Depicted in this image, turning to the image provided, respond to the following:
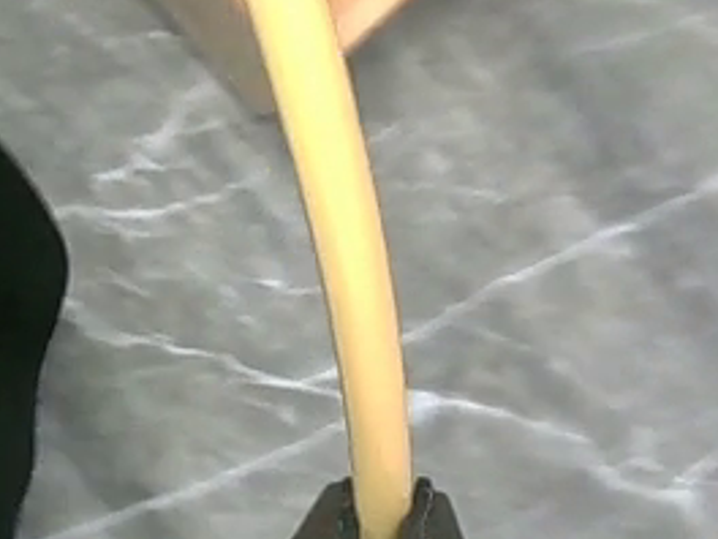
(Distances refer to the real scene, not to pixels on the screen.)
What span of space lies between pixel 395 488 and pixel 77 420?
0.272 m

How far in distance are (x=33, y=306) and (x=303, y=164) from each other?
264 mm

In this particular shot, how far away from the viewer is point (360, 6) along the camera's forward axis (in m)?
0.368

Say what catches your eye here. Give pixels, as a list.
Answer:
- hanger (322, 140)

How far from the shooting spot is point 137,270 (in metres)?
0.386

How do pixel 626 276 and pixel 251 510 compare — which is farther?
pixel 626 276

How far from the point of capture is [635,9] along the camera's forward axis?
478 millimetres

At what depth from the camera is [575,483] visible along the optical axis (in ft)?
1.474

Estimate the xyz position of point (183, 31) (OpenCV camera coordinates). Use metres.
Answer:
(-0.063, -0.085, 0.399)

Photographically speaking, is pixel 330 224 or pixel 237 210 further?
pixel 237 210

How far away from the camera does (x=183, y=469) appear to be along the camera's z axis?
38.6cm

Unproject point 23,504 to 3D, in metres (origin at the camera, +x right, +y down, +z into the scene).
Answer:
(-0.111, 0.078, 0.354)

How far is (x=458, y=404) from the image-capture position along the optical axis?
1.413 ft

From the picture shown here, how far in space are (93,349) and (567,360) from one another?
0.196 metres

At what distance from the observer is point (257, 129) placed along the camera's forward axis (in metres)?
0.407

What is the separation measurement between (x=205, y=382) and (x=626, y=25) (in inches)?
9.55

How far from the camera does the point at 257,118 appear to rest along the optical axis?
1.335 feet

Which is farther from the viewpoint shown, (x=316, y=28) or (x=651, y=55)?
(x=651, y=55)
